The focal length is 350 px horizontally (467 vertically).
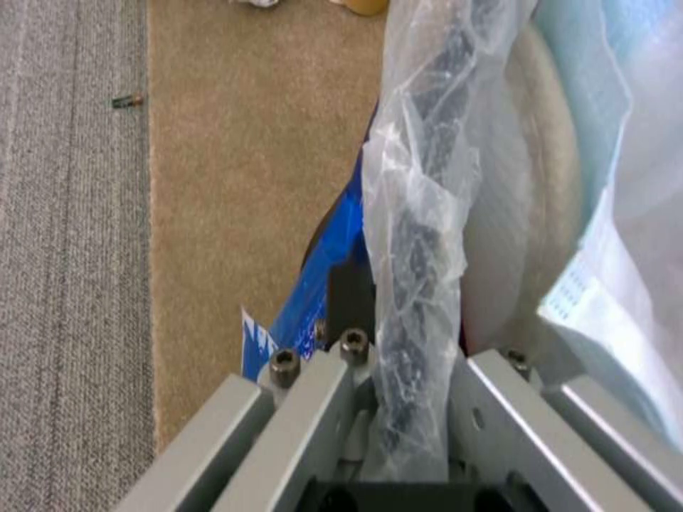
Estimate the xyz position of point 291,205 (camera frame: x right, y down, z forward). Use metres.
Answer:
(-0.068, -0.055, 0.488)

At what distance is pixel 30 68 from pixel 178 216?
11.46 inches

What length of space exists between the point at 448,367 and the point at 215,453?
59 mm

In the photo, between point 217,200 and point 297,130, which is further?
point 297,130

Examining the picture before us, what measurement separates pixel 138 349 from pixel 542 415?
17.11 inches

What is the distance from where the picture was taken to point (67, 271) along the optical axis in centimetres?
41.6

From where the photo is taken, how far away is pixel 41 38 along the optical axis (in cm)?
52.0

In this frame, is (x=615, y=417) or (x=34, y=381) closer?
(x=615, y=417)

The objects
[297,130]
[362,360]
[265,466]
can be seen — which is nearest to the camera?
[265,466]

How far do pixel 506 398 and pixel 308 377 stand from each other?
4.6cm

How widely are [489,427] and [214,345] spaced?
0.382 m

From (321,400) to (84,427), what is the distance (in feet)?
1.342

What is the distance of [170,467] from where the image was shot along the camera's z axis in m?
0.065

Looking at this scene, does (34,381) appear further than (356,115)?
No

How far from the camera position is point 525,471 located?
0.236 feet

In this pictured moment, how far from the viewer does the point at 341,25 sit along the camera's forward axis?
61.9cm

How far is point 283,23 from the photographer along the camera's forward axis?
0.601 metres

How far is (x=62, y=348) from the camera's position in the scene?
1.275ft

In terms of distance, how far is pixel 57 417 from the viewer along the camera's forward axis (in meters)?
0.367

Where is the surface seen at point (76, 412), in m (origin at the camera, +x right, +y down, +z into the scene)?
(-0.285, 0.126, 0.371)

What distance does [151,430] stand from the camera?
14.84 inches

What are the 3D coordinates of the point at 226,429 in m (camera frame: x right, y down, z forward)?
(-0.024, 0.027, 0.072)

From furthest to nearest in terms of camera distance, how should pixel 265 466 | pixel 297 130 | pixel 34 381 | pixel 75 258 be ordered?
1. pixel 297 130
2. pixel 75 258
3. pixel 34 381
4. pixel 265 466
